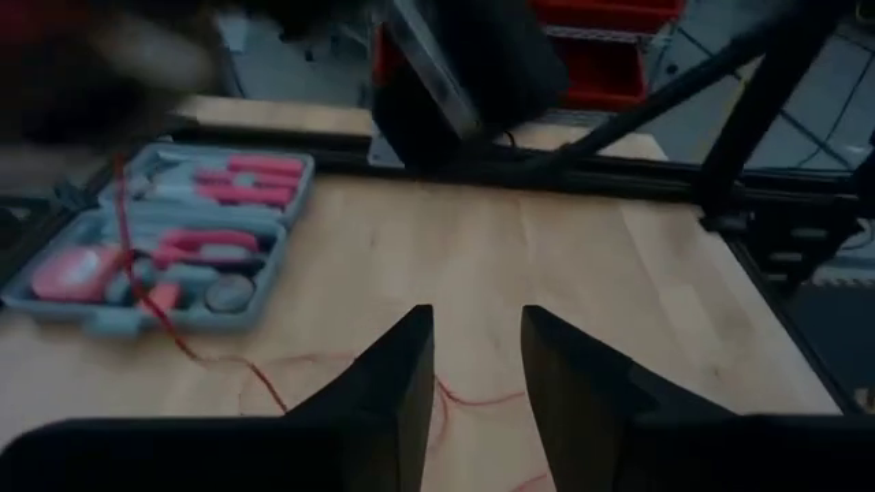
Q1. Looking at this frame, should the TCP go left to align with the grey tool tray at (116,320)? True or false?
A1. true

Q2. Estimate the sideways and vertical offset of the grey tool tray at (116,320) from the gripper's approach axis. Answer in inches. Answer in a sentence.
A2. Shift 10.6 inches left and 4.6 inches down.

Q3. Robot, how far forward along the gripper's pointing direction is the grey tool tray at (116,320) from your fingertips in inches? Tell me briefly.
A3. 8.3 inches in the pointing direction.

